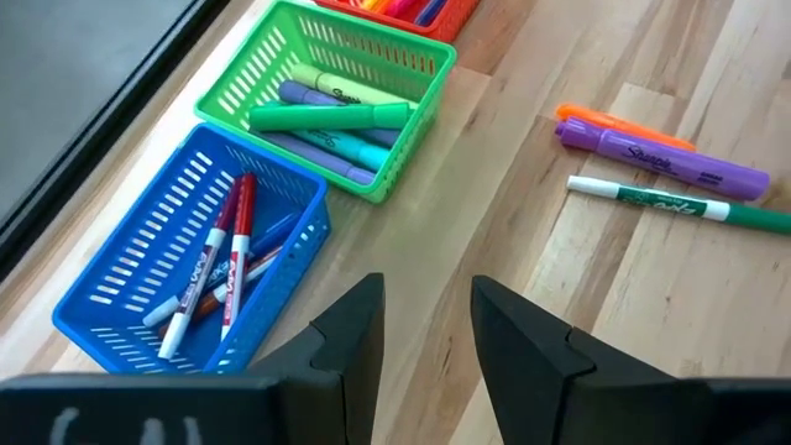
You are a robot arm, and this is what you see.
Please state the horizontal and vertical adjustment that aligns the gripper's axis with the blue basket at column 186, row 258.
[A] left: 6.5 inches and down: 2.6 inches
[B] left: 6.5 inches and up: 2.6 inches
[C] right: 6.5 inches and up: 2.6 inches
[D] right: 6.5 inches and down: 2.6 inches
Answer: A
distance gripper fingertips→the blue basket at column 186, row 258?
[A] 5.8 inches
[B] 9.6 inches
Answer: B
